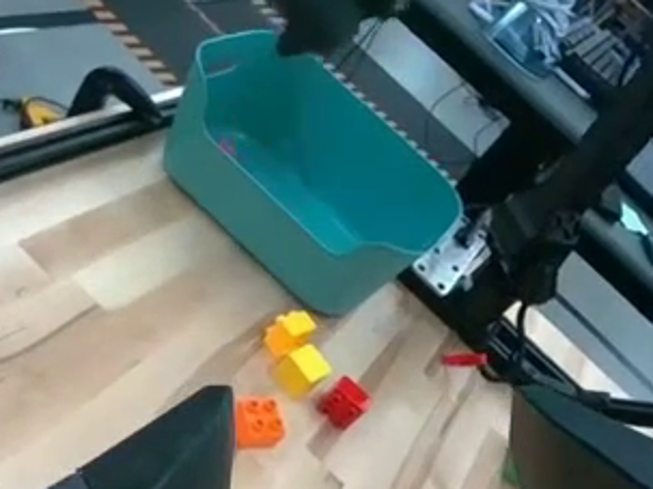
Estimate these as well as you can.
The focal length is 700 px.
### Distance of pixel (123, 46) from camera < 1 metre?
no

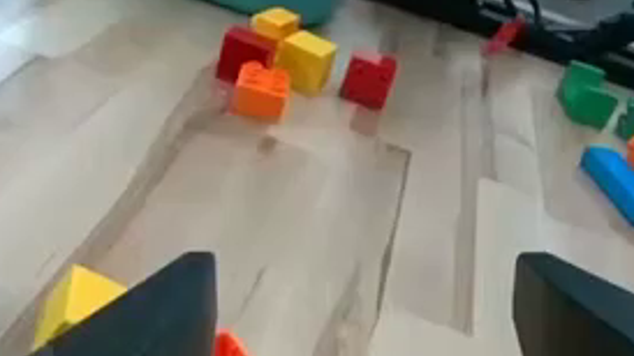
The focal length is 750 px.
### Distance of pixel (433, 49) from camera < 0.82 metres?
yes

